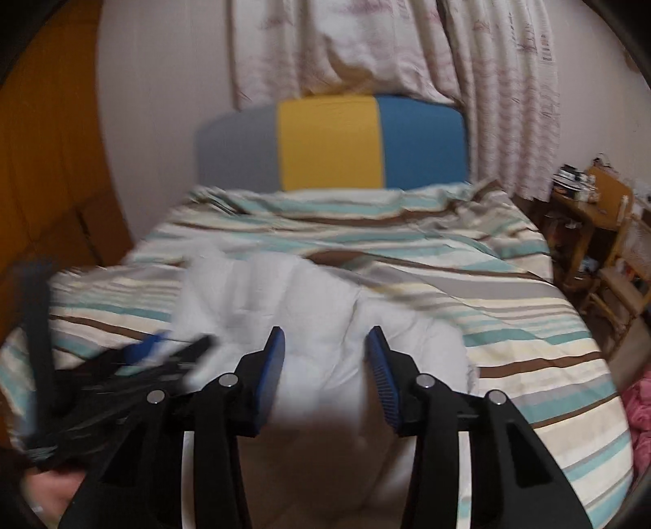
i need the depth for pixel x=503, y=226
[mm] 642 mm
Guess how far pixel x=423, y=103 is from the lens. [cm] 79.6 cm
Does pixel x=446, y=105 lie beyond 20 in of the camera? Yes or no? yes
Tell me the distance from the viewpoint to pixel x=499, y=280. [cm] 38.1 cm
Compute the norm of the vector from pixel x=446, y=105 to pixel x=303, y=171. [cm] 68.9 cm
